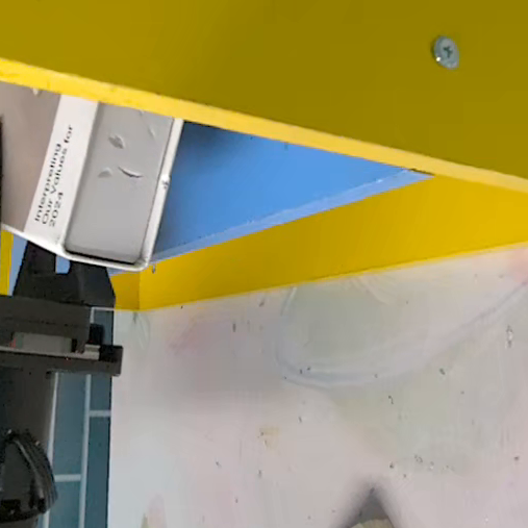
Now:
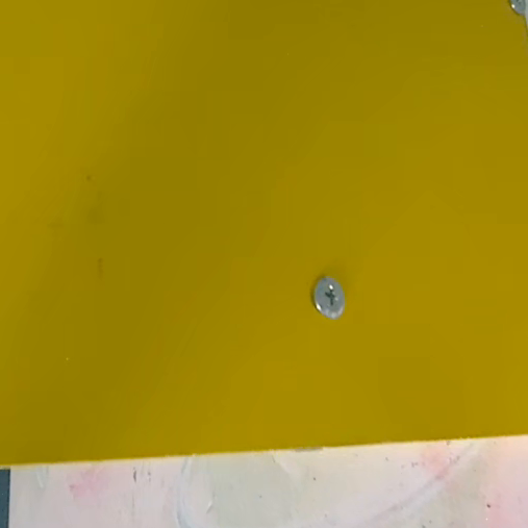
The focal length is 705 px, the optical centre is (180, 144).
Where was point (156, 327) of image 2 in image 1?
[313, 44]
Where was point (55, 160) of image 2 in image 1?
out of view
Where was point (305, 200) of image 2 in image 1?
out of view
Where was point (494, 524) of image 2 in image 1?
out of view
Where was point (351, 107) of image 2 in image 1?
out of view
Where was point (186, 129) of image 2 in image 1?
out of view
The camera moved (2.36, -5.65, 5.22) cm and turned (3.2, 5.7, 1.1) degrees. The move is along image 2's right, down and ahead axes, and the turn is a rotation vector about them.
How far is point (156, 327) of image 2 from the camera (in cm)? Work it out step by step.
In image 1: (313, 44)
Lens distortion: small, but non-square pixels can throw off triangulation
Depth ≈ 16.3 cm
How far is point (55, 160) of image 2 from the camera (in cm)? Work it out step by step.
In image 1: out of view, so can't triangulate
Depth ≈ 16.1 cm
